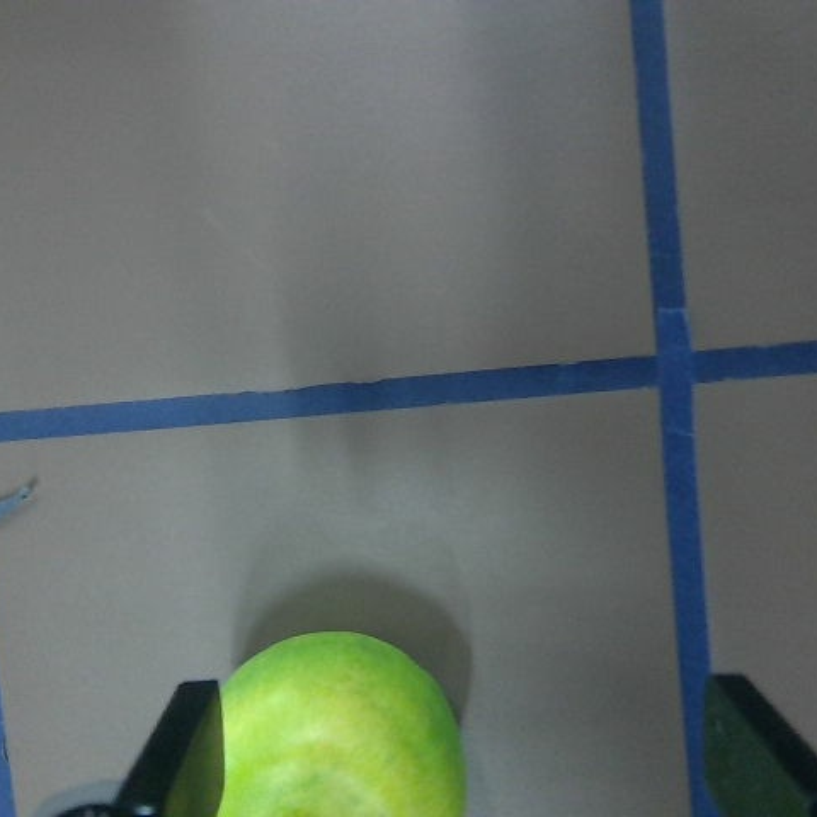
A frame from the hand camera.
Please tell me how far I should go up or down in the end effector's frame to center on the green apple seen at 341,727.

down: 2.7cm

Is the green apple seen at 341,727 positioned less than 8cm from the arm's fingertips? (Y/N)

Y

